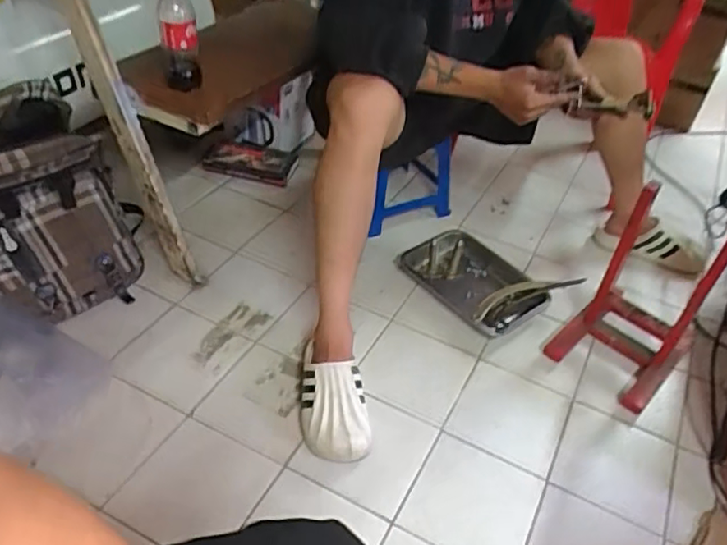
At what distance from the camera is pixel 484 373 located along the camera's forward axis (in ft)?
3.840

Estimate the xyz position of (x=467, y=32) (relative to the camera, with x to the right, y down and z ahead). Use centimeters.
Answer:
(19.1, -44.3, 111.9)

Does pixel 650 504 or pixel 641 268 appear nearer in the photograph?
pixel 650 504

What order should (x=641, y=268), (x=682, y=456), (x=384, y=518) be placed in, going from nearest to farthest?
(x=384, y=518)
(x=682, y=456)
(x=641, y=268)

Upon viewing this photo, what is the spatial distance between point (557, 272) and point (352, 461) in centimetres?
66.0

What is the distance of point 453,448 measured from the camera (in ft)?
3.406

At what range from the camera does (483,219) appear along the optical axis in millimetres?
1479

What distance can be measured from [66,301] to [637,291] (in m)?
1.144

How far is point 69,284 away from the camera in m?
1.114

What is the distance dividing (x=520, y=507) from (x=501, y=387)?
24.4cm

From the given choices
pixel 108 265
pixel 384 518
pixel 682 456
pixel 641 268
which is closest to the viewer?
pixel 384 518

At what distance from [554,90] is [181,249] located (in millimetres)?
744

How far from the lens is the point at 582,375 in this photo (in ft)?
3.812

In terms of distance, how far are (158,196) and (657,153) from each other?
1.407m

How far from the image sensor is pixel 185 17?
0.907 m

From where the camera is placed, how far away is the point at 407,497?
0.964 meters

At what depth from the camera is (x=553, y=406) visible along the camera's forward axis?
1121mm

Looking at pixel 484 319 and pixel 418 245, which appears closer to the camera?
pixel 484 319

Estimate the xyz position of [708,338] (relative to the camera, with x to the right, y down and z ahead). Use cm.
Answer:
(71.7, 13.7, 123.3)

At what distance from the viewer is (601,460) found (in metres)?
1.030

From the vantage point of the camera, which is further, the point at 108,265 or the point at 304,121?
the point at 304,121

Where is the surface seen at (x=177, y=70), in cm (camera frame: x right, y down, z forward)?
(-29.5, -32.3, 99.3)

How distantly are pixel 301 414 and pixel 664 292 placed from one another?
845mm
